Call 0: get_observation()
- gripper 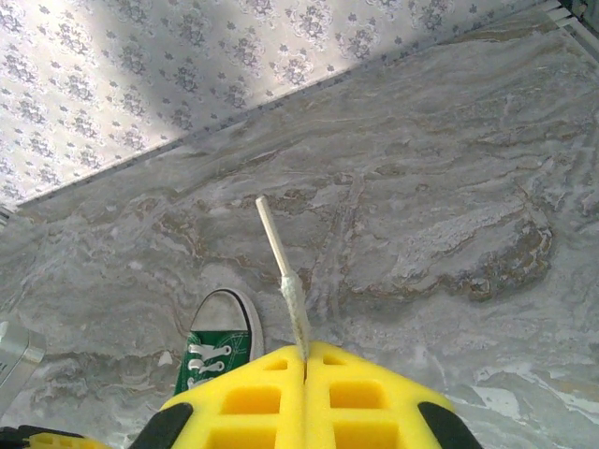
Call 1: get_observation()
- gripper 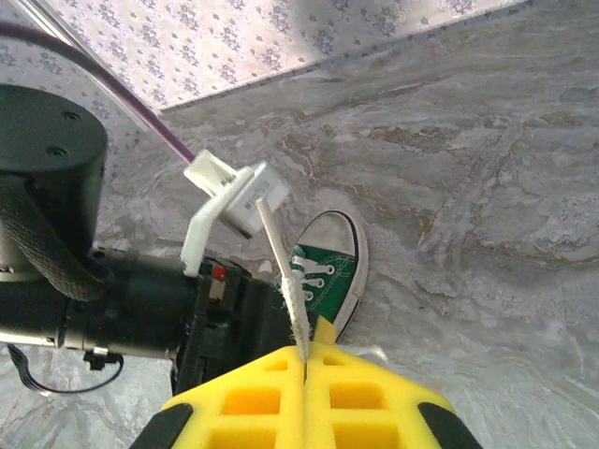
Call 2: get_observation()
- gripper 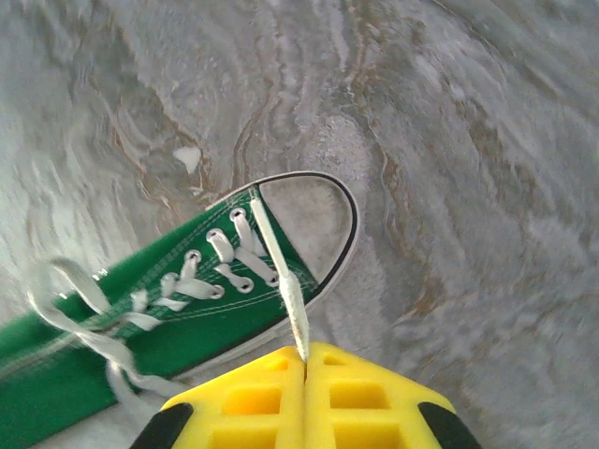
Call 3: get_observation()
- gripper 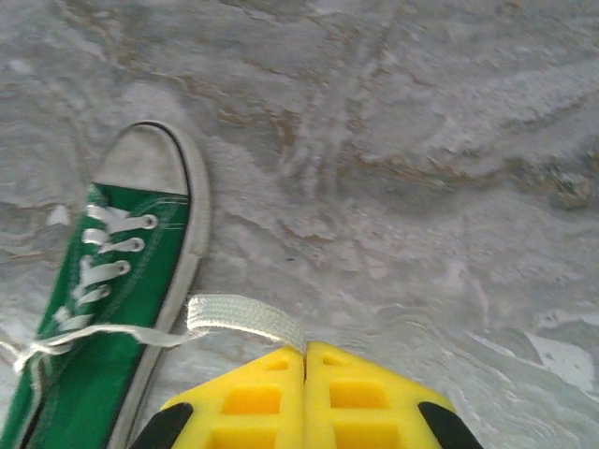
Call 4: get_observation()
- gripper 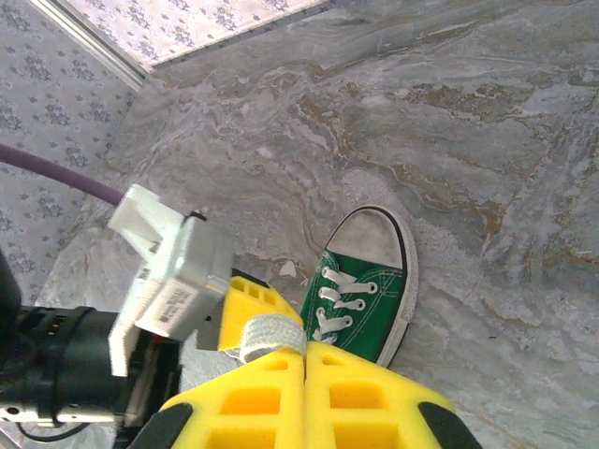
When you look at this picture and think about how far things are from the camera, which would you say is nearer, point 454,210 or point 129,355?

point 129,355

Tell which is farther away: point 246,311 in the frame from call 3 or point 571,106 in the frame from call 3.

point 571,106 in the frame from call 3

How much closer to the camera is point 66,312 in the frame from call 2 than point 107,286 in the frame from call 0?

37.9 cm

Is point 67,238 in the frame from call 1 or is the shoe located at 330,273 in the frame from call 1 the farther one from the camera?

the shoe located at 330,273 in the frame from call 1

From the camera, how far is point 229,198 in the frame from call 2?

22.7 cm

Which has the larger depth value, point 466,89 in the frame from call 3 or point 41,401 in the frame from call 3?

point 466,89 in the frame from call 3

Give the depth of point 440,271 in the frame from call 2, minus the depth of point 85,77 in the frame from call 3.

-6.8 cm

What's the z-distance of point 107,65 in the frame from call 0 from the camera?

59.4 cm

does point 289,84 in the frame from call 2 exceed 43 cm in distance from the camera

no

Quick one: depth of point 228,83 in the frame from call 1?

80.0 cm

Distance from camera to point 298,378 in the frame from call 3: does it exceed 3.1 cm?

yes

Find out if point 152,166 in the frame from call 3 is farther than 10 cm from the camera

yes

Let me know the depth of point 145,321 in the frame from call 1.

18.6 cm

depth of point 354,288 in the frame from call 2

25.3 cm

